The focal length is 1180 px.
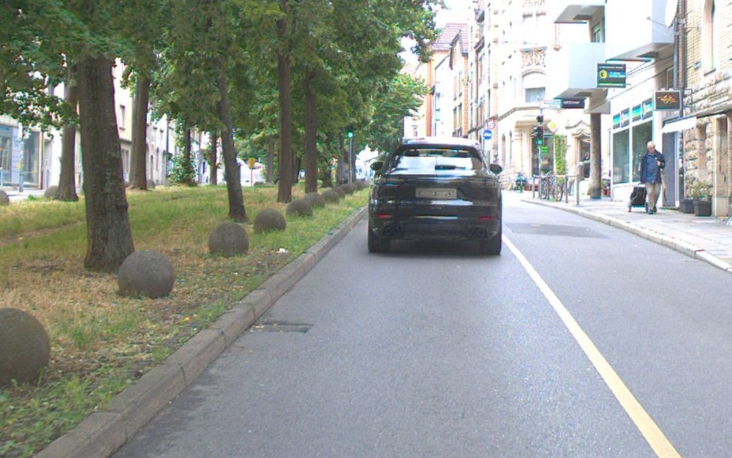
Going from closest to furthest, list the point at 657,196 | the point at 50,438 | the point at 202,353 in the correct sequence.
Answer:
the point at 50,438 < the point at 202,353 < the point at 657,196

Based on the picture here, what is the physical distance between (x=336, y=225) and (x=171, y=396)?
525 inches

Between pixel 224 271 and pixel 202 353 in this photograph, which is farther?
pixel 224 271

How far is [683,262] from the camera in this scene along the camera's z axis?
690 inches

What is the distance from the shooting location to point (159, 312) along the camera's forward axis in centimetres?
990

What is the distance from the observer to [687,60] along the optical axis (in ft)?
99.9

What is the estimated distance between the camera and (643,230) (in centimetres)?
2363

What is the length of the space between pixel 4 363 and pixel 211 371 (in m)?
1.73

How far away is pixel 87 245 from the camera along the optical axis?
1526 cm

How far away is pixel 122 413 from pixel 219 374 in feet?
5.96

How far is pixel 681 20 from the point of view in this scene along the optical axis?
30273 mm

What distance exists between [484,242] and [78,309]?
7754mm

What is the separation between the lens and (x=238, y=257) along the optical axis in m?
14.3

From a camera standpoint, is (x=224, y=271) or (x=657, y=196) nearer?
(x=224, y=271)

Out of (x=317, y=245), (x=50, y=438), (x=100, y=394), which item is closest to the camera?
(x=50, y=438)

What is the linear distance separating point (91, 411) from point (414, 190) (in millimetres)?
10582

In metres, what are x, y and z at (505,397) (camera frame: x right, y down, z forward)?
(0.89, 1.02, 7.50)

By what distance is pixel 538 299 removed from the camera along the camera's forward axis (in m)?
12.1

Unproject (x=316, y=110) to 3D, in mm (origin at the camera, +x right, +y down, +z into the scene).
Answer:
(-1433, -3303, 34476)

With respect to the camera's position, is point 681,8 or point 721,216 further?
point 681,8

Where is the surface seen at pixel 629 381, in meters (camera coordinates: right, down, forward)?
(1.79, 0.99, 7.99)

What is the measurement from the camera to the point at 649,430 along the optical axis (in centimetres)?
655

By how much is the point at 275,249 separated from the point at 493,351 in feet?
23.1
